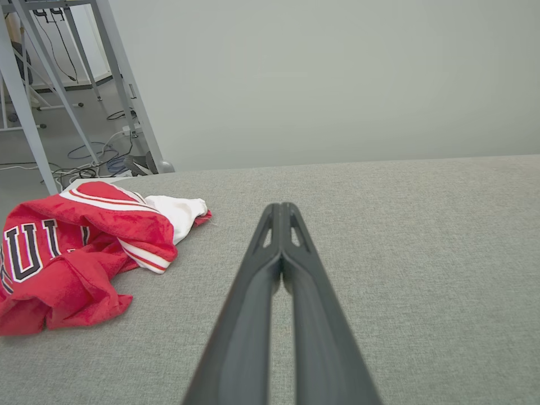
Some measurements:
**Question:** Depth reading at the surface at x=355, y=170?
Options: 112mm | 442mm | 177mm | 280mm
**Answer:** 442mm

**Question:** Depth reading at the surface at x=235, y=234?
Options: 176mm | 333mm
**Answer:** 333mm

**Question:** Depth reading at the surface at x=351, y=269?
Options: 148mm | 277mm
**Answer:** 277mm

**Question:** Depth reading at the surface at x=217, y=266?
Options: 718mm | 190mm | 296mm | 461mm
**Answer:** 296mm

